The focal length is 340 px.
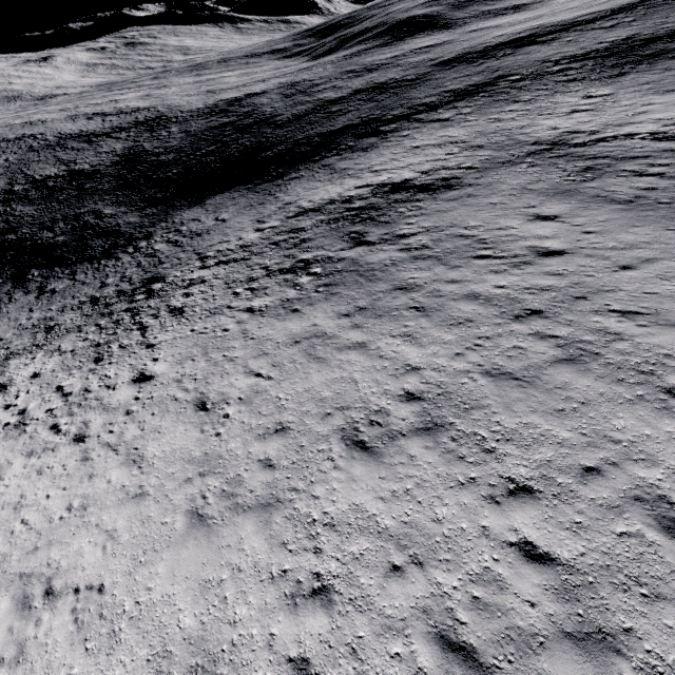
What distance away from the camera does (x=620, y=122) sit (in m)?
19.5

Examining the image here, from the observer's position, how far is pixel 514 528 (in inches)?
237

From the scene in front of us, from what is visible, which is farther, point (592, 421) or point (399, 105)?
point (399, 105)

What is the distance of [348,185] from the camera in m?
26.4

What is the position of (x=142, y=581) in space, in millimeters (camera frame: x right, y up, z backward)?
(-4135, -5188, -7172)

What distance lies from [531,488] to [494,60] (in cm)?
5004

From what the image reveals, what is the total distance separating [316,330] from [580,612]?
33.5 ft

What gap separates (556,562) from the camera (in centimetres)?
550

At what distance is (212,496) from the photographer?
27.8 feet

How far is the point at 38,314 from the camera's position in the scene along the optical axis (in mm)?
28766

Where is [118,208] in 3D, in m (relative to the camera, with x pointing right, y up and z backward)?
(-27.58, 16.28, -42.53)

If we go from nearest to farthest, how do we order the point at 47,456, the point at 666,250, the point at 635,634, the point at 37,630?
the point at 635,634
the point at 37,630
the point at 666,250
the point at 47,456

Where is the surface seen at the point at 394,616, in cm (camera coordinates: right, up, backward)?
(94, -455, -550)

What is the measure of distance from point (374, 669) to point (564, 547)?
359cm

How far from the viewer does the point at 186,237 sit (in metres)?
31.4

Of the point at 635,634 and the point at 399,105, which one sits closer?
the point at 635,634

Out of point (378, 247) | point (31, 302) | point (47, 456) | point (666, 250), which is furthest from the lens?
point (31, 302)

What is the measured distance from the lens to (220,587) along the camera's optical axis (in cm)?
661

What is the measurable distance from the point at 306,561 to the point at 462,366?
20.1 ft

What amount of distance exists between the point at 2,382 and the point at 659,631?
29.0 meters

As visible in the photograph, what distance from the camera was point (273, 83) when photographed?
6994cm

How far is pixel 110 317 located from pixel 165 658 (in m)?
22.3

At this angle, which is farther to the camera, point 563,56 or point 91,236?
point 91,236
